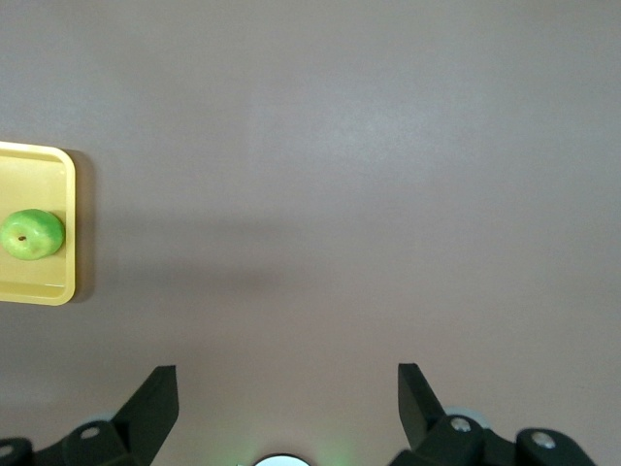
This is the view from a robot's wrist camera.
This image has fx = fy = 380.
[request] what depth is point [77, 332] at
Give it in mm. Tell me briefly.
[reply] It's roughly 675 millimeters from the lens.
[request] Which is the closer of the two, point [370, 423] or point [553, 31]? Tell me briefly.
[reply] It looks like point [553, 31] is nearer.
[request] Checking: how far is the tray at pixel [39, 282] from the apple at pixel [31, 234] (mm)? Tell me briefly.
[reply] My estimate is 124 millimeters.
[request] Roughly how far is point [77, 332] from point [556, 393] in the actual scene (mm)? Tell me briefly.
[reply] Just about 897 millimeters.
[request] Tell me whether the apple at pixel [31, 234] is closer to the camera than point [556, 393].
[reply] yep
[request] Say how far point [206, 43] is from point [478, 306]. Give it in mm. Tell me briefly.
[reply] Roughly 641 millimeters.
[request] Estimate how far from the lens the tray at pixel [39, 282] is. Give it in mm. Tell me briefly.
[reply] It's 653 millimeters away.
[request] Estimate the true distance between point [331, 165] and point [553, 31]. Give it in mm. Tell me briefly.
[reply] About 409 millimeters.
